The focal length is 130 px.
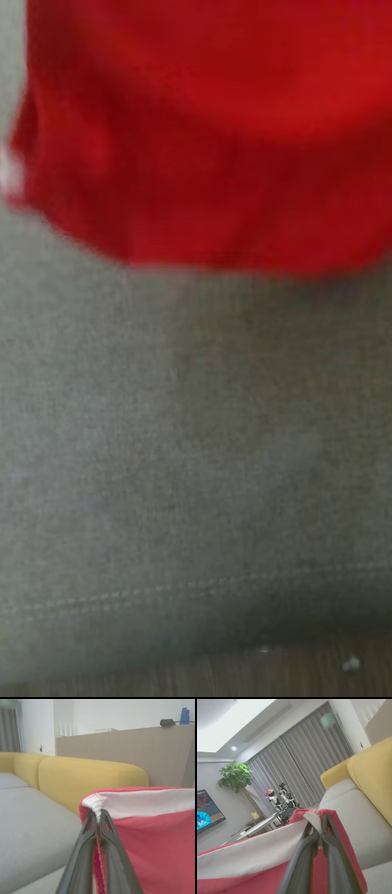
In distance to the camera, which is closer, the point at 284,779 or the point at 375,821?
the point at 375,821

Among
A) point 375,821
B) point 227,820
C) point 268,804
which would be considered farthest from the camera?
point 268,804

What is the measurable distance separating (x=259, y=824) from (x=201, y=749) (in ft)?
6.315

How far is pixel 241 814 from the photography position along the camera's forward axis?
135.62 inches

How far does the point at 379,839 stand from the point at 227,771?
11.946 ft

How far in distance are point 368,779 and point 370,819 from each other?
0.223 metres

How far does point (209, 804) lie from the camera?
2.884m

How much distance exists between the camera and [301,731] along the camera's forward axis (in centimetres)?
356.8

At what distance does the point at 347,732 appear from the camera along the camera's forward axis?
8.797 ft

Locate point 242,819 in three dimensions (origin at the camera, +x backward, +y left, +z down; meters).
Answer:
(-3.389, 1.204, 0.556)

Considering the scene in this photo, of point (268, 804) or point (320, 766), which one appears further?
point (268, 804)

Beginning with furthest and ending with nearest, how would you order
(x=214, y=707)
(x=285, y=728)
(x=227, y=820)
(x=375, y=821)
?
(x=285, y=728) → (x=227, y=820) → (x=214, y=707) → (x=375, y=821)

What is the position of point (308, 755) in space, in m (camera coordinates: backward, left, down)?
(-3.635, -0.371, -1.085)

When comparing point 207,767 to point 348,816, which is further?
point 207,767

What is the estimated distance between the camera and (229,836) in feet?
9.526

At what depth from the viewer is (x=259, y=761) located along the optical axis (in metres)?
4.138

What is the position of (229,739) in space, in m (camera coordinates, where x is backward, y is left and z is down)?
(-3.170, 1.344, -1.202)

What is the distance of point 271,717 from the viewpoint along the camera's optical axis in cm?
347.7

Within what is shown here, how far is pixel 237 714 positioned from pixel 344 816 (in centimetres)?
282.7

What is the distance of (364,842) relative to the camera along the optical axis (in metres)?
0.531

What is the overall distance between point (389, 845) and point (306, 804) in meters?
3.467

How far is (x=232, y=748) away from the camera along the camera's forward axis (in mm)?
3840

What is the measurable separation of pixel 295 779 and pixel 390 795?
3531 millimetres
